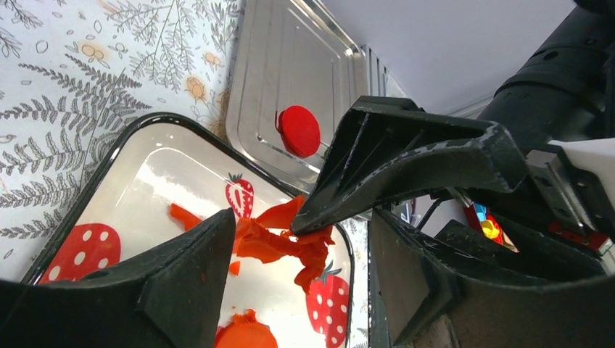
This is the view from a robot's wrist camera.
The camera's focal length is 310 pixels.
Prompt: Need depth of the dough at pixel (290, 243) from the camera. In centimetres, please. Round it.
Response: 17 cm.

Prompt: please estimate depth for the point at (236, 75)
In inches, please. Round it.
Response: 13 in.

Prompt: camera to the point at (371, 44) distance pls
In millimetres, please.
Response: 638 mm.

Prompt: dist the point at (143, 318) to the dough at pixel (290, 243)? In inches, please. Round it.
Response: 4 in.

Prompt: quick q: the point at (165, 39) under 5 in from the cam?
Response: No.

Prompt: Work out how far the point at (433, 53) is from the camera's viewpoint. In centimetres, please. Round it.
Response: 64 cm.

